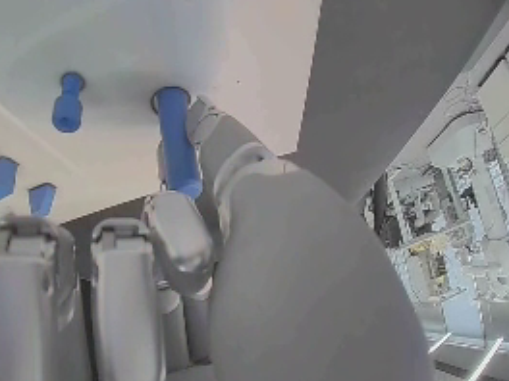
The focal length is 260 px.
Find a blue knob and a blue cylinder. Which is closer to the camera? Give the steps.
Blue knob: pixel (68, 108), depth: about 9.3 cm
Blue cylinder: pixel (172, 137), depth: about 11.9 cm
Depths: 9.3 < 11.9
Closer: blue knob
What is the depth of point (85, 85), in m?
0.107
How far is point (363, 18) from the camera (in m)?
0.114
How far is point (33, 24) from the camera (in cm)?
7.4
